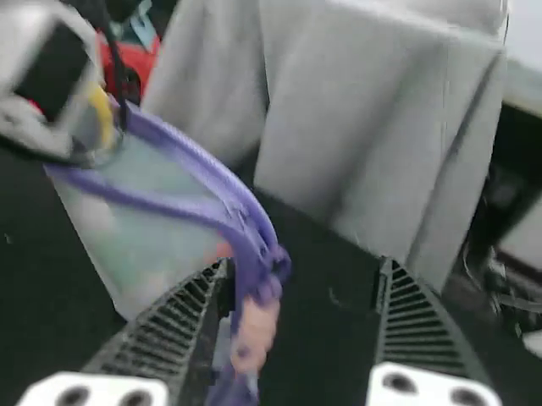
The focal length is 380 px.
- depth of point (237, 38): 51.7 centimeters
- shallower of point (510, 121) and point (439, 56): point (439, 56)
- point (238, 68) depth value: 53.9 centimeters
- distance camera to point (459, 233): 55.0 centimeters
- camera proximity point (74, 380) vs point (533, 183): point (74, 380)
